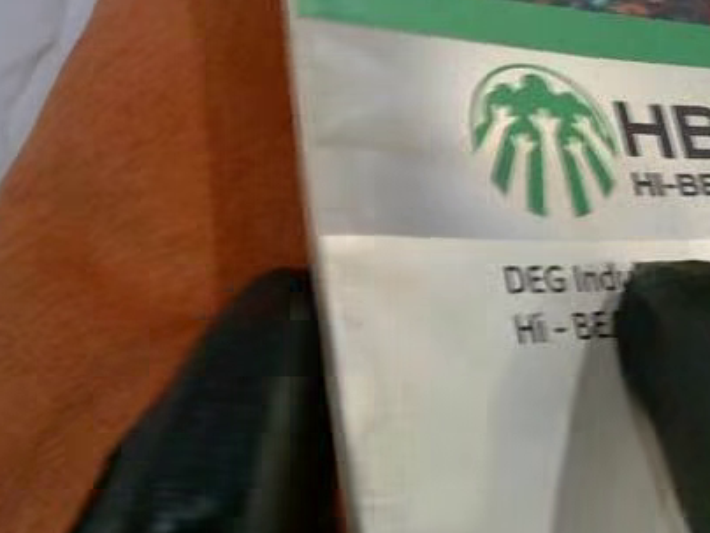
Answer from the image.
Q1. Depth check: which is nearer the camera, point 245,393 or point 81,284?
A1. point 245,393

Q2. Estimate how far the orange cushion at 95,255 lies from point 245,393 in the physical scene. Report lengths in cm. Number only.
A2. 4.2

Q3. In this picture, how far from the camera is the orange cushion at 95,255, in cm? Number only.
A3. 10.5

Q4. Depth estimate for point 475,41, please. Report lengths in cm. Number only.
A4. 10.9

Q5. Which is closer: point 9,518, point 108,167?
A5. point 9,518

